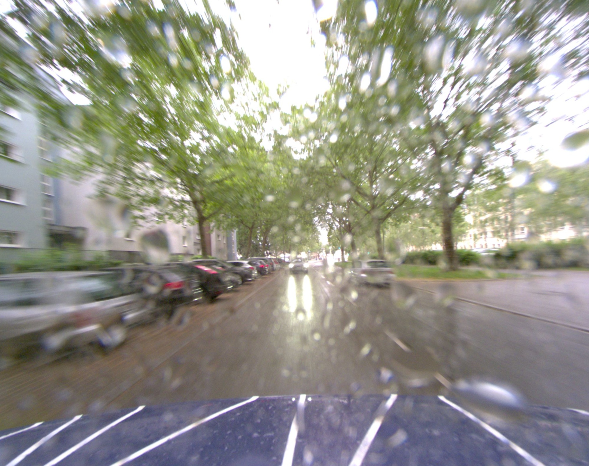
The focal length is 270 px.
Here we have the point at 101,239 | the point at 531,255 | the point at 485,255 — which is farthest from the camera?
the point at 101,239

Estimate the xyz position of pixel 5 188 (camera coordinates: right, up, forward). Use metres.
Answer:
(-17.73, 2.61, 17.62)

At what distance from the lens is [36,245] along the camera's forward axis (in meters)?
18.7

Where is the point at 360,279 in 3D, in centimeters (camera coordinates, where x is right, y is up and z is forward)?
(318, -225, 1261)

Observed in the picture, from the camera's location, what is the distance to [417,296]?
32.1ft

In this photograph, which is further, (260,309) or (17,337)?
(260,309)

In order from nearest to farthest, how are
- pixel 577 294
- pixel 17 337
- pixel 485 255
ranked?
pixel 17 337
pixel 577 294
pixel 485 255

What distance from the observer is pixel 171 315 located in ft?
21.4

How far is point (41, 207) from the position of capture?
1948 cm

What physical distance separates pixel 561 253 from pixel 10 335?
73.4 ft

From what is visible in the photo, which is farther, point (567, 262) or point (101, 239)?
point (101, 239)

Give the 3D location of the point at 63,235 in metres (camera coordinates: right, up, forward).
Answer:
(-19.23, -0.34, 23.29)

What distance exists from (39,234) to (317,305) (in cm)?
2091

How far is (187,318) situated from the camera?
7.59 metres

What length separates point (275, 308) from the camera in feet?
29.0

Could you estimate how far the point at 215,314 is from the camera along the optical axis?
322 inches

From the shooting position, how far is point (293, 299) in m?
10.6

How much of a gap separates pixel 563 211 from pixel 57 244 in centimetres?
4626

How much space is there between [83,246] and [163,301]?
22175 mm

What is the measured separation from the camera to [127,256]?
84.1 ft

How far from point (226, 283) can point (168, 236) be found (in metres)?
30.1

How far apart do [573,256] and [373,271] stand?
12.8 metres

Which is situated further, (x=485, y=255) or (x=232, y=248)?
(x=232, y=248)
